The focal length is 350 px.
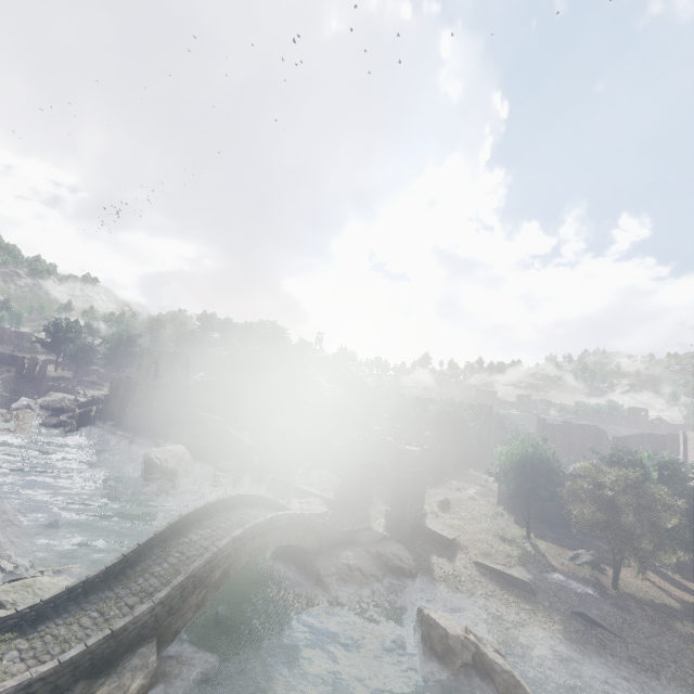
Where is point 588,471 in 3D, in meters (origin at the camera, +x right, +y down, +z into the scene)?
(17.77, 9.15, 25.56)

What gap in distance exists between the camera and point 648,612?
21.6m

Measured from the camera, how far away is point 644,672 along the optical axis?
1733cm

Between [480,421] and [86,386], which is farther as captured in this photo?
[480,421]

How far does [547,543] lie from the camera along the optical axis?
97.5ft

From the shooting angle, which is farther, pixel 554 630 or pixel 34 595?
pixel 554 630

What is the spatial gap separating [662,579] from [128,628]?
36703mm

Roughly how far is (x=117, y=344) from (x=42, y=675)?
267 feet

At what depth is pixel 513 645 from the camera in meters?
18.5

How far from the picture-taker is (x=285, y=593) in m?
20.1

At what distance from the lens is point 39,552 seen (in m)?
19.4

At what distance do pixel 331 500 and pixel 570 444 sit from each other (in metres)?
55.3

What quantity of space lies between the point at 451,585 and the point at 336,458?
2506cm

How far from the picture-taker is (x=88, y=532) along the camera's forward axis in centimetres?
2317

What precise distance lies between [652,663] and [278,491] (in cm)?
2788

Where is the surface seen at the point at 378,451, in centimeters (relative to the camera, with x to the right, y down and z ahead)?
(287, 938, 3109)

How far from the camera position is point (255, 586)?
20.6m

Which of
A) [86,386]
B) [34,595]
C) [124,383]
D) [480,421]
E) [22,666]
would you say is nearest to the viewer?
[22,666]

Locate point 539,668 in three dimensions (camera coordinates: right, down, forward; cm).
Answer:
(959, 1601, 1728)

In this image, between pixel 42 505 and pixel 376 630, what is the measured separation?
2541cm

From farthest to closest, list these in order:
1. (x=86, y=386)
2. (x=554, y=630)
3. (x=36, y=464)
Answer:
(x=86, y=386) > (x=36, y=464) > (x=554, y=630)

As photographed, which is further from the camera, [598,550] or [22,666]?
[598,550]

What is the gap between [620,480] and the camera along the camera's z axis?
75.7ft
